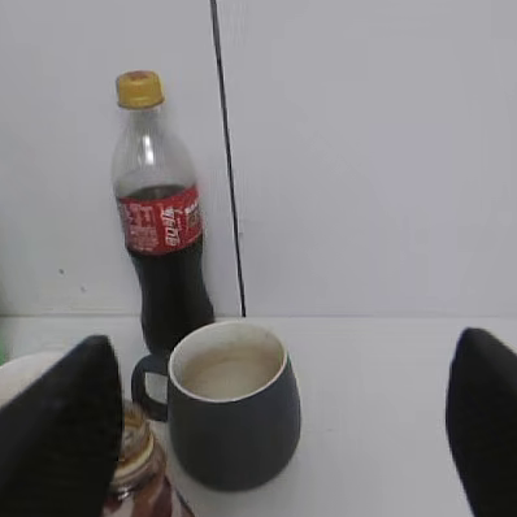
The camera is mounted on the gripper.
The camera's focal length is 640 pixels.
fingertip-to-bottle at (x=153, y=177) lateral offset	left 3.4 inches
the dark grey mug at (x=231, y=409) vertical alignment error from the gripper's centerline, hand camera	down 6.5 inches
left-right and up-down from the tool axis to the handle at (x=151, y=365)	left 3.7 inches and down 7.7 inches
